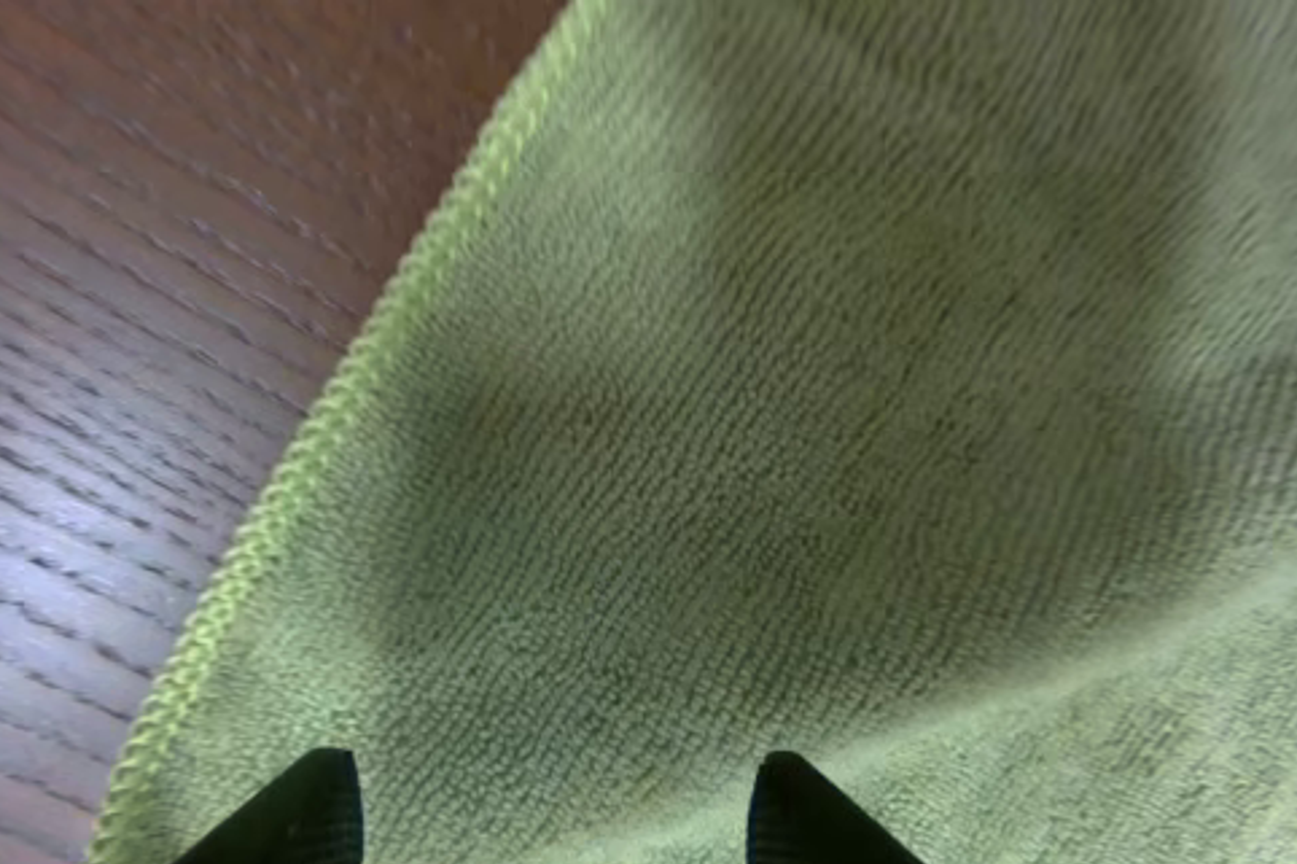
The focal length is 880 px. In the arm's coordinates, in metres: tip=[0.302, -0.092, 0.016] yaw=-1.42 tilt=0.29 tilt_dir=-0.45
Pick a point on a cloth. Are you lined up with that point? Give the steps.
Cloth: at (848, 448)
Where the gripper would land: (507, 684)
Error right in the picture: about 0.047 m
Error up in the picture: about 0.032 m
Picture right, in the arm's axes = (cos(yaw), sin(yaw)) = (cos(-1.42), sin(-1.42)) = (0.150, -0.989)
Picture up, in the arm's axes = (-sin(yaw), cos(yaw)) = (0.989, 0.150)
Move = error right * picture right + error up * picture up = 0.047 * (0.150, -0.989) + 0.032 * (0.989, 0.150) = (0.039, -0.042) m
Goal = tip + move = (0.302, -0.092) + (0.039, -0.042) = (0.341, -0.134) m
Length of the move = sqrt(0.039^2 + (-0.042)^2) = 0.057 m
Lined up (within 0.02 m)? 0.057 >= 0.02, so no
